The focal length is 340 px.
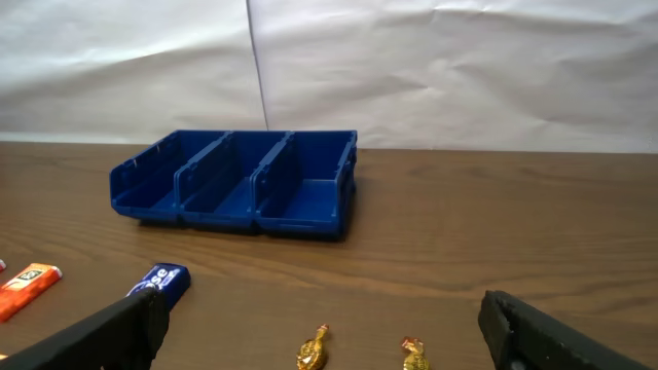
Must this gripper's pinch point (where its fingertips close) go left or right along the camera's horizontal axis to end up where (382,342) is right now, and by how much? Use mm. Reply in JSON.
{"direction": "right", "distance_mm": 45}

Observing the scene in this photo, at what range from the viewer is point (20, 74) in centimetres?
71.6

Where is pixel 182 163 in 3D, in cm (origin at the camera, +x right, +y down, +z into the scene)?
(-23.0, -3.9, 53.5)

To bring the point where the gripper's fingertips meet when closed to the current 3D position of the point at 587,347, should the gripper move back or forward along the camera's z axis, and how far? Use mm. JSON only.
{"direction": "back", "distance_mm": 35}

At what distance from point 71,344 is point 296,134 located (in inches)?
17.06

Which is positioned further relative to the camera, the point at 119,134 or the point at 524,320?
the point at 119,134

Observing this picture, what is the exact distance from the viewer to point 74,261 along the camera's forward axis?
394mm

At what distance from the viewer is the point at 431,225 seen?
40.5 centimetres

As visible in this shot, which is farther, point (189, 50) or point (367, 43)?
point (189, 50)

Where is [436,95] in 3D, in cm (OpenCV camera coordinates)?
(17.1, -14.6, 52.5)

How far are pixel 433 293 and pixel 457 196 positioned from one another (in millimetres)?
183

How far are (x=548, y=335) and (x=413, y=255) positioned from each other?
29.8cm

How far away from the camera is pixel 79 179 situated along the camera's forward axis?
0.599 metres

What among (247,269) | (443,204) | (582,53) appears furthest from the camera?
(582,53)

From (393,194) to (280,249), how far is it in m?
0.181

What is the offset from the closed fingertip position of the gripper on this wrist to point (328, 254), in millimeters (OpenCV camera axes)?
(1, 43, 274)

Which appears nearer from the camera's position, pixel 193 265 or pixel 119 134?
pixel 193 265

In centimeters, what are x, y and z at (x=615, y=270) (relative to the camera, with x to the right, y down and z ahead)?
(27.7, 7.9, 32.2)

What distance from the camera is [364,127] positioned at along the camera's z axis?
57.8 centimetres

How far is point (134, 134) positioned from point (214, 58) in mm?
278

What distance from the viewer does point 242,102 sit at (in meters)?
0.611

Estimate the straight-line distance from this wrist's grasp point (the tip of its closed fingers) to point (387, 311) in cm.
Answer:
22.2

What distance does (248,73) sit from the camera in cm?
58.0

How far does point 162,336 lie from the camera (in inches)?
3.80

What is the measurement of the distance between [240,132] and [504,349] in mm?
469

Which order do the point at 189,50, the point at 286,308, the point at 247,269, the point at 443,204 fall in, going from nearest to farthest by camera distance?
the point at 286,308
the point at 247,269
the point at 443,204
the point at 189,50

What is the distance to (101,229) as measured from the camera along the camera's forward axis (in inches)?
17.68
